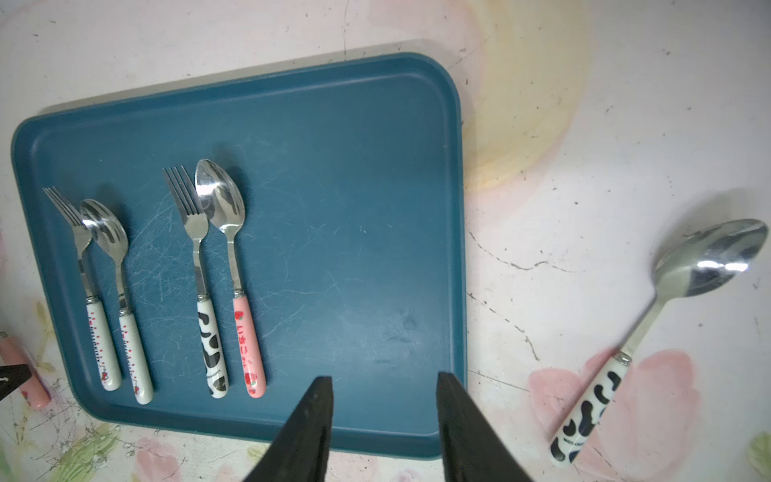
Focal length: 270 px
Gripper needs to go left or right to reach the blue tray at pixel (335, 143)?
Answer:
Left
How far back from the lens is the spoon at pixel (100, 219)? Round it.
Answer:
23 centimeters
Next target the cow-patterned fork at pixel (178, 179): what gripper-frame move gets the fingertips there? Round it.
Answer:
Left by 17 centimeters / up by 3 centimeters / forward by 15 centimeters
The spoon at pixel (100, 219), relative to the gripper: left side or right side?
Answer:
Left
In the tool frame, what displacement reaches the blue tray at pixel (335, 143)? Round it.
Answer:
Left by 3 centimeters / up by 6 centimeters / forward by 14 centimeters
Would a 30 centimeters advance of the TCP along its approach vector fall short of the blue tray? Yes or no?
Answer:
No
